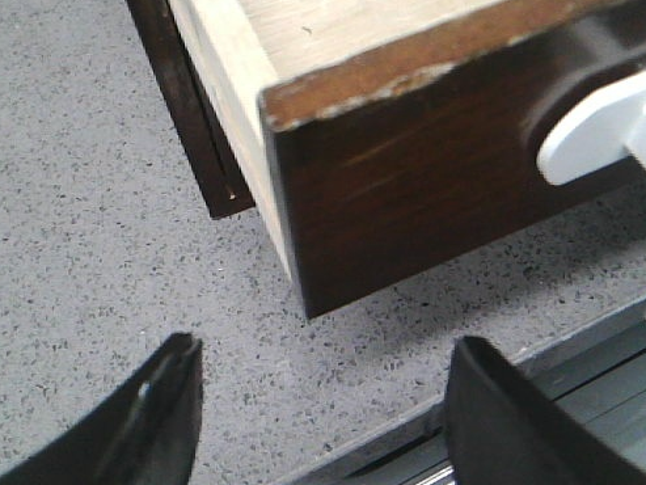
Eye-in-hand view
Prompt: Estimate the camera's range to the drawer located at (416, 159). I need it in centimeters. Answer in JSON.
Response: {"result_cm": 11.8}

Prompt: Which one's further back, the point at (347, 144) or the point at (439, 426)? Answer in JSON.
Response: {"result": "point at (439, 426)"}

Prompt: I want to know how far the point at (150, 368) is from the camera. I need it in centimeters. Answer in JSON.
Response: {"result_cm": 9.7}

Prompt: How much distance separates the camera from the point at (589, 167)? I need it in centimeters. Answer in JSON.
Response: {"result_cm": 14.5}

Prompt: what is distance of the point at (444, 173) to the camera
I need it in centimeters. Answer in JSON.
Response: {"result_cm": 12.7}

